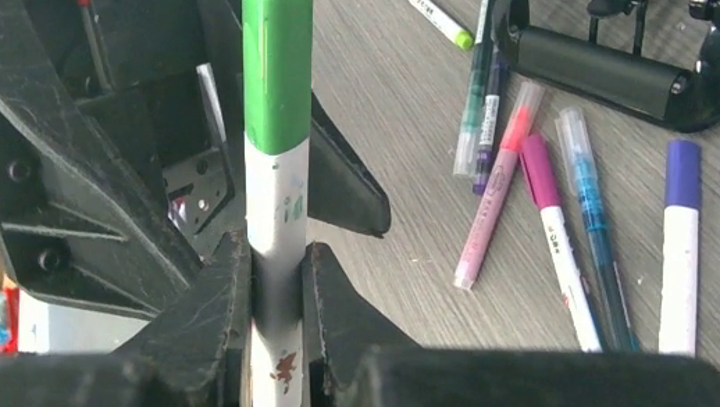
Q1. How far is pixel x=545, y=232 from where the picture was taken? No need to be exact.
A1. Around 0.32m.

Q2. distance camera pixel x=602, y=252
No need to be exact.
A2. Around 0.29m.

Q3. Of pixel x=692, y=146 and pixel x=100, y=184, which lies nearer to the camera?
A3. Pixel x=100, y=184.

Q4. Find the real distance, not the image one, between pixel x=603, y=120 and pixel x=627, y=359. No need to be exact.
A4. Around 0.30m.

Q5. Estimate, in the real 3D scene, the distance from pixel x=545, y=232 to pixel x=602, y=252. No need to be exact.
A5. Around 0.04m.

